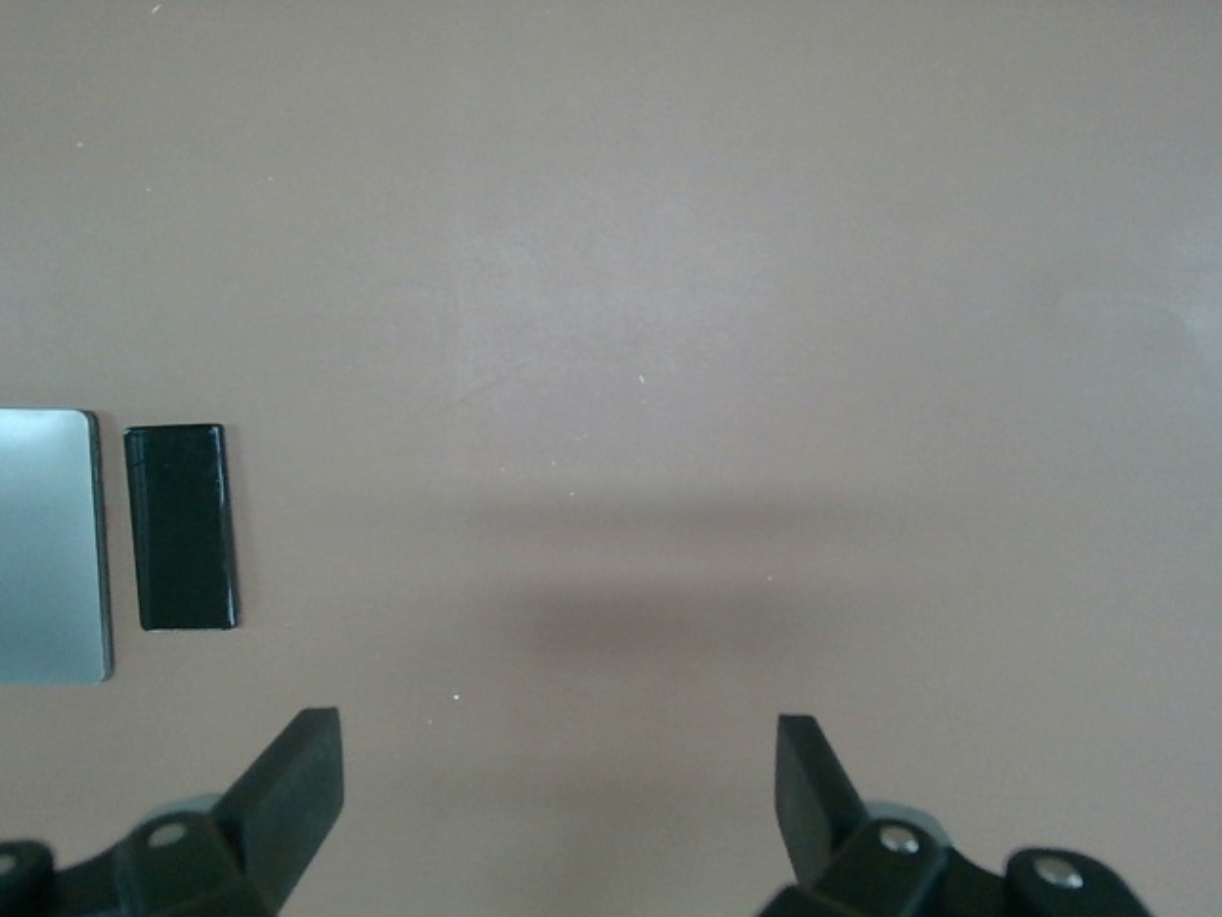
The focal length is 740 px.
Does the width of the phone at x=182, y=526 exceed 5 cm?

yep

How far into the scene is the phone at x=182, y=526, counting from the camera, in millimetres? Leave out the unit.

554

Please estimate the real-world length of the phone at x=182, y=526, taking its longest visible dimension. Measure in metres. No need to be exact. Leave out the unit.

0.15

